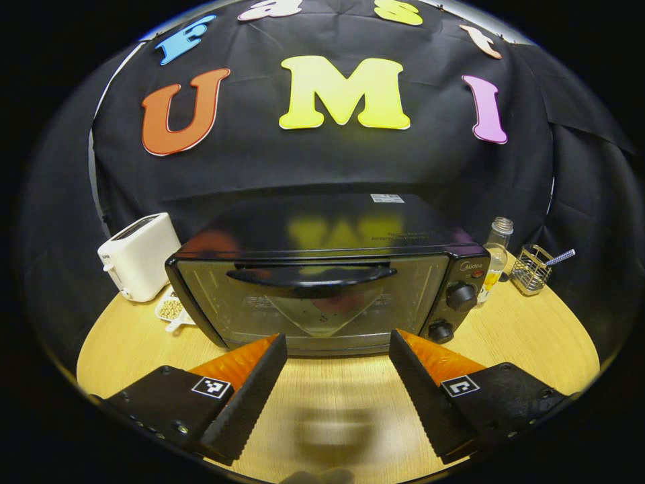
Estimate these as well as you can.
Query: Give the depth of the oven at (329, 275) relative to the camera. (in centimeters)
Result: Depth: 15 cm.
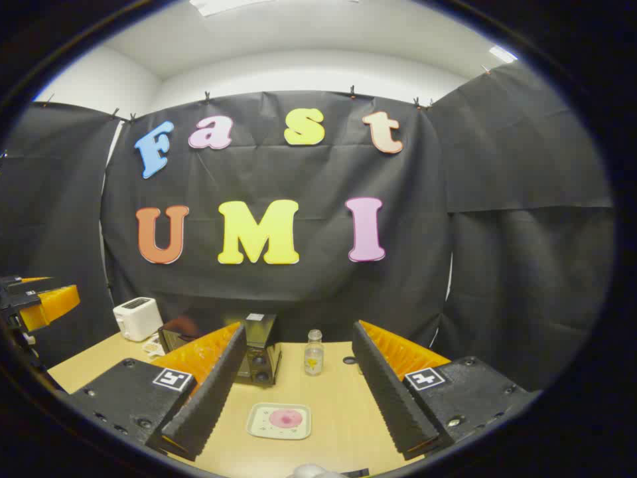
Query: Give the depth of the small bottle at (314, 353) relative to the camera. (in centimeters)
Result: Depth: 55 cm.
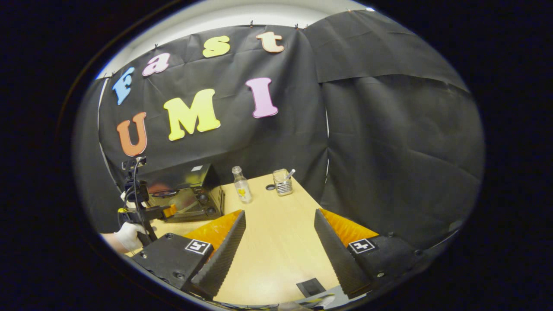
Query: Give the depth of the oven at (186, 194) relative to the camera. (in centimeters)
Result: Depth: 42 cm.
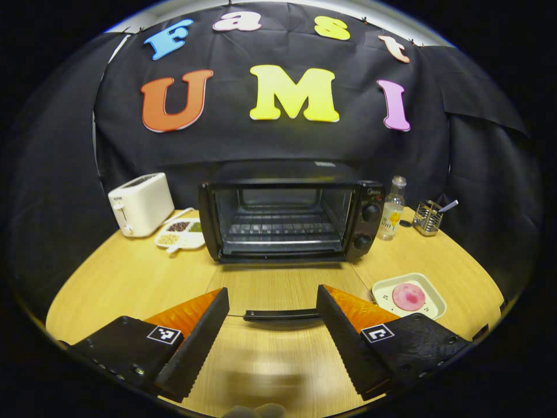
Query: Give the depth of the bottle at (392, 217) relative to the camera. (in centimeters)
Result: Depth: 40 cm.
